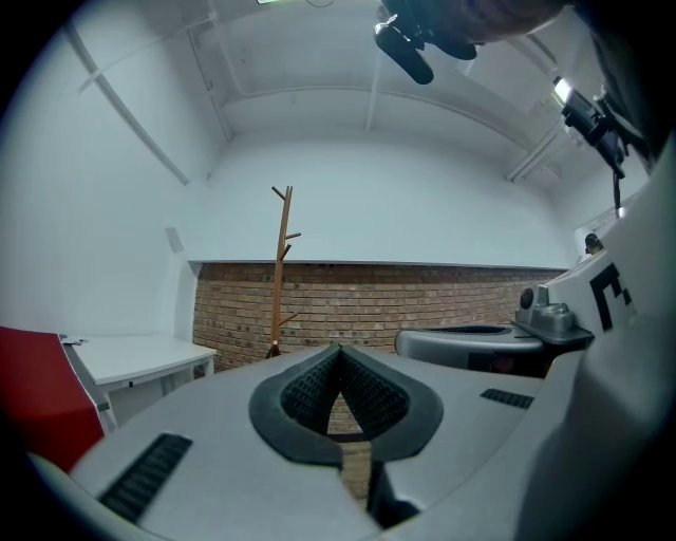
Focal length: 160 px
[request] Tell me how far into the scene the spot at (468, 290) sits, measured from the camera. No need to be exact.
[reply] 4 ft
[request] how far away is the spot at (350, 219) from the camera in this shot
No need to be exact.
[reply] 4 ft
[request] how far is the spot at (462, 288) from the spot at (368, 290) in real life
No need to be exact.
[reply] 3 ft
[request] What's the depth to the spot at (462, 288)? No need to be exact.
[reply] 4 ft
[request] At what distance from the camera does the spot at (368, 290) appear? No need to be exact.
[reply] 4 ft
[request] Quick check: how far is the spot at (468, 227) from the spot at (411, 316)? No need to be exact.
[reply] 3 ft
